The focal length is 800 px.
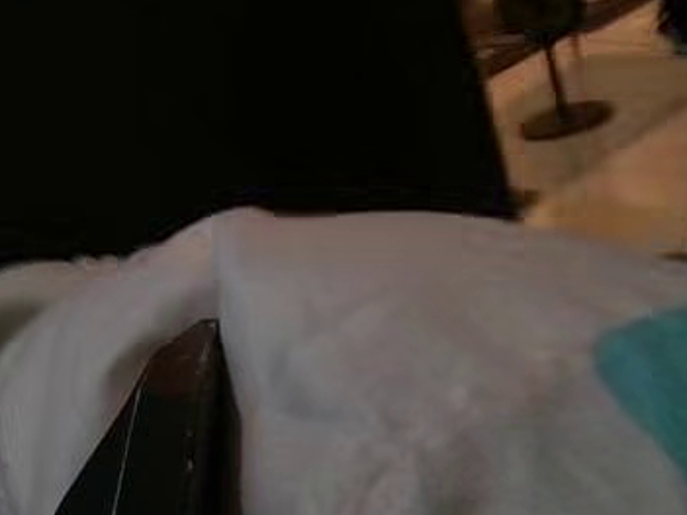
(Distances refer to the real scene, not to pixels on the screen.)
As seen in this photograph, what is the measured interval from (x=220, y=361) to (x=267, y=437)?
0.017 meters

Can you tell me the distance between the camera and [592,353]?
2.95 inches

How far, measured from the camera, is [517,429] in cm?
6.9

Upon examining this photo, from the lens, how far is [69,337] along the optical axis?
114mm

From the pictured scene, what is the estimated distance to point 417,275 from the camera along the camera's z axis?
3.62 inches

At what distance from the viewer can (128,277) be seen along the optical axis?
118 mm

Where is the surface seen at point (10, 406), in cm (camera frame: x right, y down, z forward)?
(-5.1, 2.3, 11.8)

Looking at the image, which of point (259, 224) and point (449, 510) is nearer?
point (449, 510)

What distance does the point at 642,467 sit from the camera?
67 mm

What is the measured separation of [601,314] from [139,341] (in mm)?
60

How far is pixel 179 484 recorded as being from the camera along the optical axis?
0.071m

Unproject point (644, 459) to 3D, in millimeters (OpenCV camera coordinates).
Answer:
(25, 17, 68)

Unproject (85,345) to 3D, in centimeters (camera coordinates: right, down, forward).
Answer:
(-3.7, 1.2, 11.0)

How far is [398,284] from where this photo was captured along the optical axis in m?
0.090

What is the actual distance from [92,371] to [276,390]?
0.037m

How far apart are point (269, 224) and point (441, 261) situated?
26 millimetres

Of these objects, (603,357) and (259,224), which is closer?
(603,357)

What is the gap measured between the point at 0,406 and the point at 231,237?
0.165 feet

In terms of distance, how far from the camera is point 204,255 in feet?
0.356
